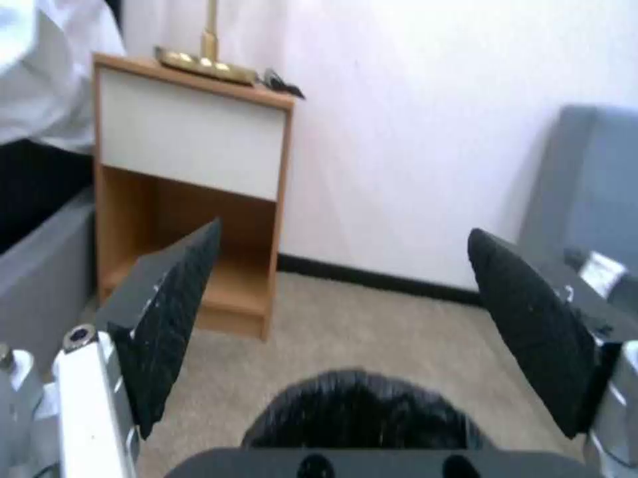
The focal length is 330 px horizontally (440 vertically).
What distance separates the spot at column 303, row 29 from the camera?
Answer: 939 millimetres
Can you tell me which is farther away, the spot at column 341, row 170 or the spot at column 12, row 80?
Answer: The spot at column 341, row 170
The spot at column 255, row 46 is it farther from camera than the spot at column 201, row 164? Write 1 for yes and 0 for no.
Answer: 1
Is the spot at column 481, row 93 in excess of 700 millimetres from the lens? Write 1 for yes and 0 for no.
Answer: 1
